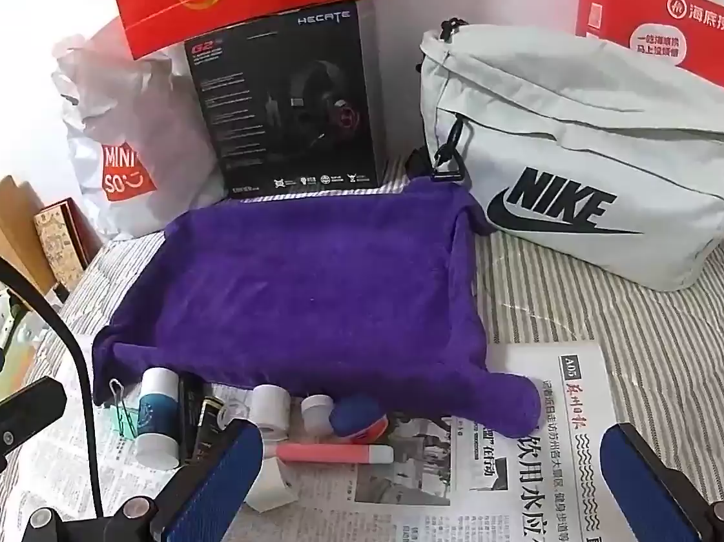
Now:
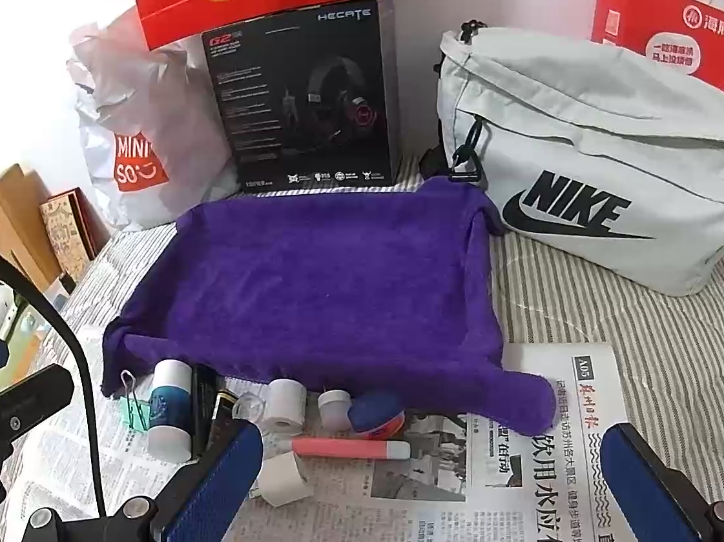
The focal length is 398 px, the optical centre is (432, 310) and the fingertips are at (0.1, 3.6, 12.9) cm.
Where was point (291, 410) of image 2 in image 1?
[275, 415]
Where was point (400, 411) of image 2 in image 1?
[383, 415]
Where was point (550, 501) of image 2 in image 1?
[537, 504]
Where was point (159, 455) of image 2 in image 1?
[148, 462]
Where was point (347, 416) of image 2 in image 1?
[329, 421]
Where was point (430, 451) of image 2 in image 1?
[414, 455]
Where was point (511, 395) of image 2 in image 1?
[496, 397]
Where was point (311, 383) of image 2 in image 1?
[295, 388]
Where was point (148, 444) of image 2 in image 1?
[137, 452]
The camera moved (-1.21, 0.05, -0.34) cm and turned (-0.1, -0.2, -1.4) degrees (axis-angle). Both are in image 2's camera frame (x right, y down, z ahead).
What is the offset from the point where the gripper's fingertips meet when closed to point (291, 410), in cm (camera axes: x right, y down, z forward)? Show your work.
Match in image 1: (275, 415)
Lens distortion: too large to triangulate
Depth ≈ 24.9 cm
Right of the camera ≈ -9.4 cm
Down from the camera ≈ 6.7 cm
Offset = (right, down, depth) - fingertips = (-9.4, 6.7, 24.9) - (0.1, 3.6, 12.9) = (-9.5, 3.1, 12.0) cm
Would the fingertips close on that exact spot? no
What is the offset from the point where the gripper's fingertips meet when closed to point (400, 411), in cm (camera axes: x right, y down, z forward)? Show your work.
Match in image 1: (383, 415)
Lens distortion: too large to triangulate
Depth ≈ 24.2 cm
Right of the camera ≈ -2.0 cm
Down from the camera ≈ 6.3 cm
Offset = (right, down, depth) - fingertips = (-2.0, 6.3, 24.2) - (0.1, 3.6, 12.9) = (-2.1, 2.7, 11.3) cm
Would the fingertips close on that exact spot? no
